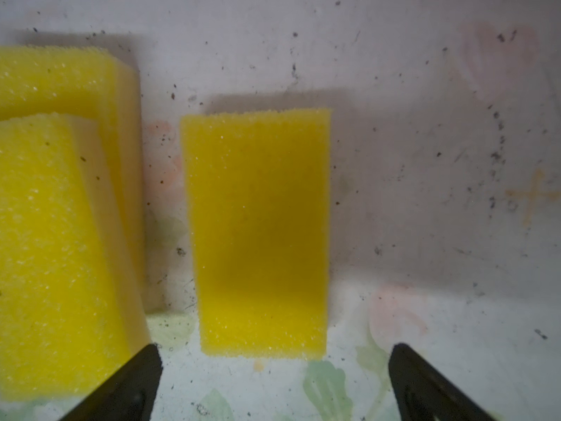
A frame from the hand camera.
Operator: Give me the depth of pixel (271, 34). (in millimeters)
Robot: 119 mm
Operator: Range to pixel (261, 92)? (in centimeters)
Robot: 12.3 cm
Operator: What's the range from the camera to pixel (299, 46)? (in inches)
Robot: 4.7 in
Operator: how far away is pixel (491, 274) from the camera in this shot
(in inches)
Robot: 5.2 in
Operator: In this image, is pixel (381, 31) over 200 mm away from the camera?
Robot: No
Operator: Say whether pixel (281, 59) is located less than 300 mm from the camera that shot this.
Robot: Yes
